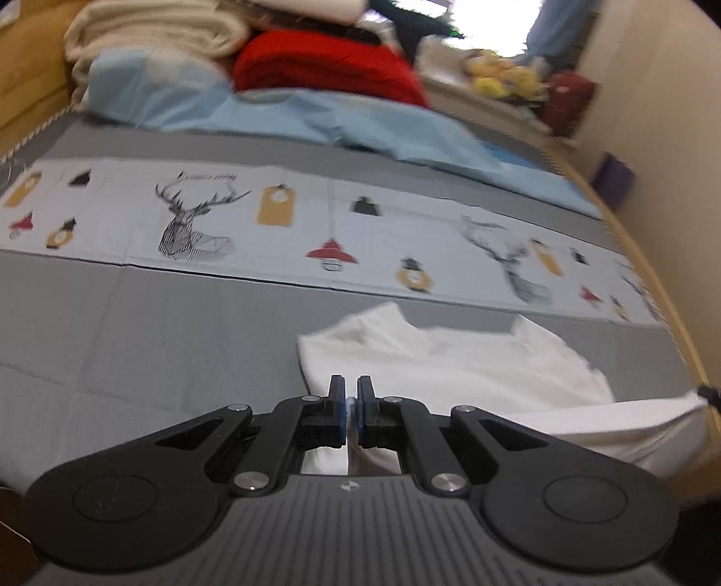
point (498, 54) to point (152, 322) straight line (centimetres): 177.5
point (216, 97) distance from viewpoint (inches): 28.5
